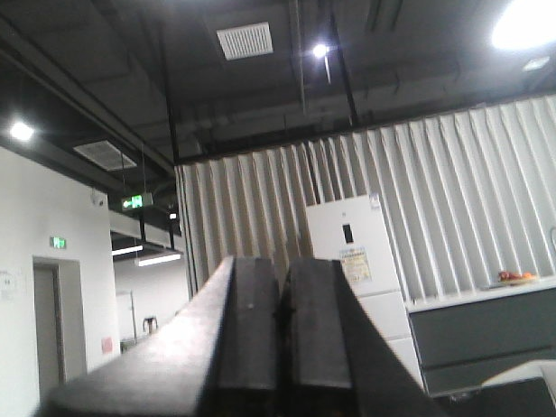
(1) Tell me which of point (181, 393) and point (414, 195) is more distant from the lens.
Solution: point (414, 195)
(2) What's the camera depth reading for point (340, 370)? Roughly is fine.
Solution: about 7 centimetres
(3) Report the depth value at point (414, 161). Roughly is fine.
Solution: about 429 centimetres
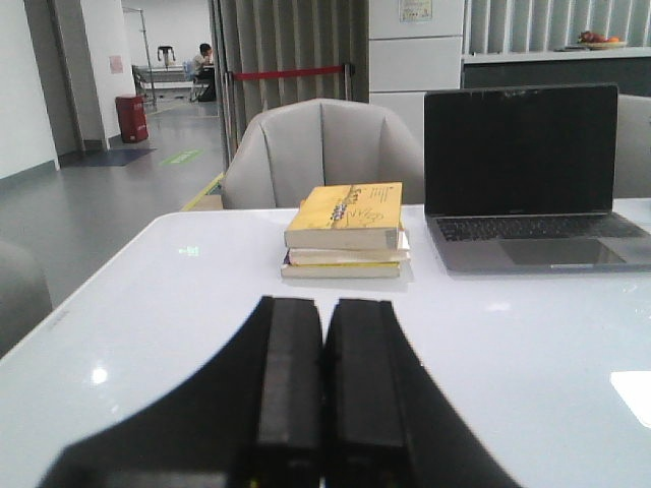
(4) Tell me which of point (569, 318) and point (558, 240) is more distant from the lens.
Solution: point (558, 240)
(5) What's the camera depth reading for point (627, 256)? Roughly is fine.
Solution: about 64 centimetres
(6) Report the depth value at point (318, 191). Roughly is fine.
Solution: about 81 centimetres
